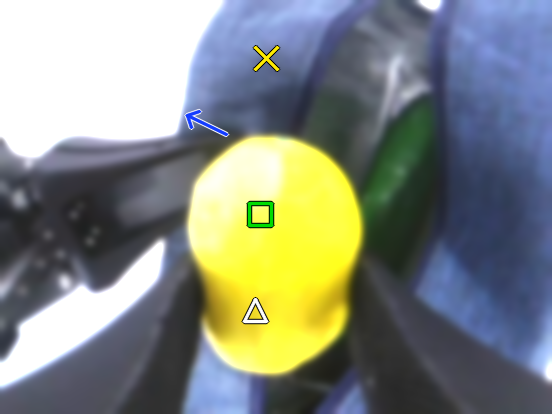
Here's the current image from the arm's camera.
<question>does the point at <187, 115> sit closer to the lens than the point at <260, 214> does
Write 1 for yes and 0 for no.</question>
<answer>0</answer>
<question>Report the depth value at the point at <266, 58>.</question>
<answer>15.4 cm</answer>
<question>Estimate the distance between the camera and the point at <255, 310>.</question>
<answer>10.7 cm</answer>
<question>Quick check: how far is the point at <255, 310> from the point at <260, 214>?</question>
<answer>2.5 cm</answer>
